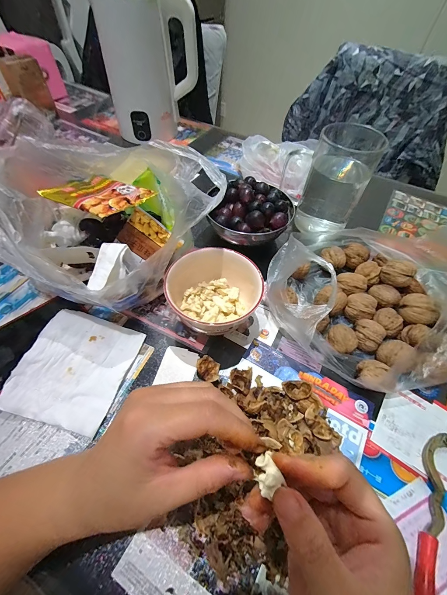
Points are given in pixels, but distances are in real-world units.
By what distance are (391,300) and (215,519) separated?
1.048 feet

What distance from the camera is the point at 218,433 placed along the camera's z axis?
0.448 feet

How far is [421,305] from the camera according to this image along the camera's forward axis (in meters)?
0.319

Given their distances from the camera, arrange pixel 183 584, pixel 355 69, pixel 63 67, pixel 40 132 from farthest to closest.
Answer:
pixel 63 67 → pixel 355 69 → pixel 40 132 → pixel 183 584

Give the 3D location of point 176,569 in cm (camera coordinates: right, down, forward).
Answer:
(-3.8, 22.0, 21.0)

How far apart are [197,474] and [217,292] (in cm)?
24.6

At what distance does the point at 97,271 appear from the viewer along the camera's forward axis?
28.4 centimetres

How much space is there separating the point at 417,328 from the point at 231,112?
6.384ft

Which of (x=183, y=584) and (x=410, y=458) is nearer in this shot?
(x=183, y=584)

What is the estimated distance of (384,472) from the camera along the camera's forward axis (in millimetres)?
258

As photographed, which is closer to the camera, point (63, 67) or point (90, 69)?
point (90, 69)

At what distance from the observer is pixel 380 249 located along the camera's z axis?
15.46 inches

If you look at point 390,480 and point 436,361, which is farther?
point 436,361

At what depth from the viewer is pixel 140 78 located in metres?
0.526

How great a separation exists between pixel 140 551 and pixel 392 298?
15.08 inches

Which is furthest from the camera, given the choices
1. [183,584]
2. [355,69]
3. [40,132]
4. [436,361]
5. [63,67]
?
[63,67]

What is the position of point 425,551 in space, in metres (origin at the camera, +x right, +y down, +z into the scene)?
(0.170, 0.214, 0.218)

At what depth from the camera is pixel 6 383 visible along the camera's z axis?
27.3cm

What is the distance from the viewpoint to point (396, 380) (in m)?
0.282

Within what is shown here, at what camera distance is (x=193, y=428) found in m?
0.134

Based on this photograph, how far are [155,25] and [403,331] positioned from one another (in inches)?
26.29

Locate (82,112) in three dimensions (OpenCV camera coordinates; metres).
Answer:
(-0.391, -0.512, 0.719)

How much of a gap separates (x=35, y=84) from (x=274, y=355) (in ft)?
2.587
